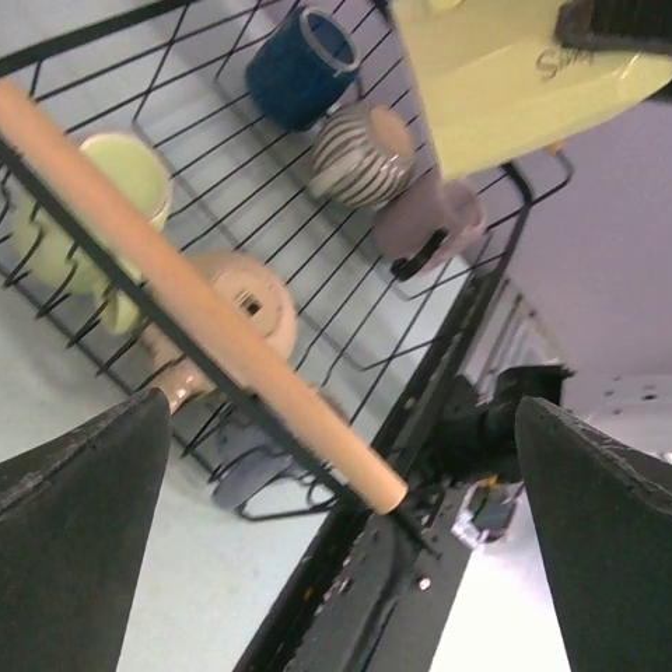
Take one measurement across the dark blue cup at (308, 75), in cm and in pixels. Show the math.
True size ≈ 8.4 cm
Opposite edges: (268, 40), (336, 100)
Size in pixels = √((336 − 268)² + (100 − 40)²) = 91 px
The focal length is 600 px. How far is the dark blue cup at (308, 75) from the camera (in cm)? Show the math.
Depth = focal length × true size / size in pixels = 600 × 8.4 / 91 = 55.4 cm
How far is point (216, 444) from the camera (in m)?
0.452
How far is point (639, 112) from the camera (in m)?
0.630
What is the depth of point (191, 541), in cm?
41.9
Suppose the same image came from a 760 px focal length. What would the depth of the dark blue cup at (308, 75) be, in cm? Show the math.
Depth = focal length × true size / size in pixels = 760 × 8.4 / 91 = 70.2 cm
